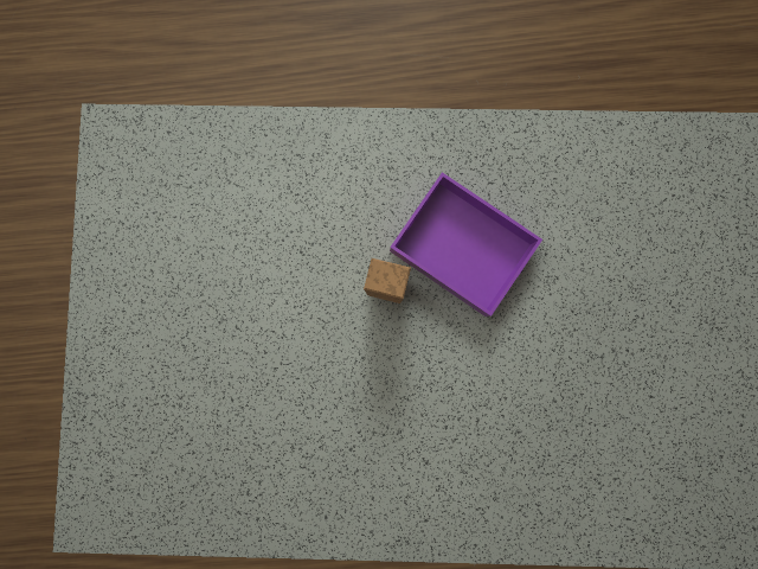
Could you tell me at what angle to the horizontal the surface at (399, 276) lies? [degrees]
1
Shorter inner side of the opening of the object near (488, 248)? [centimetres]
5
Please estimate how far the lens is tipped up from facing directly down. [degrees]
4
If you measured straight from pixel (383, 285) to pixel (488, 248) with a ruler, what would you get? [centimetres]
9
